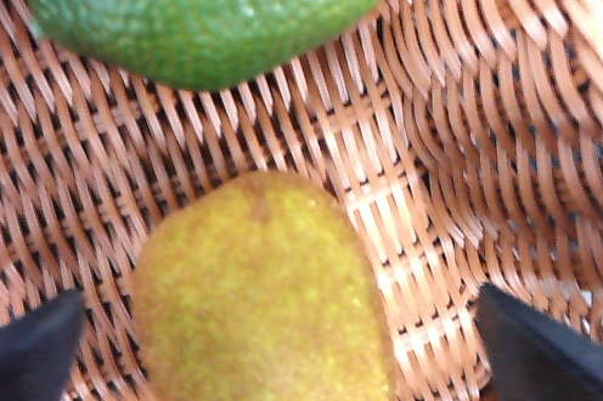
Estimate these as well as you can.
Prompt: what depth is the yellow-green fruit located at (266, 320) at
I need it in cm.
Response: 11.3 centimeters

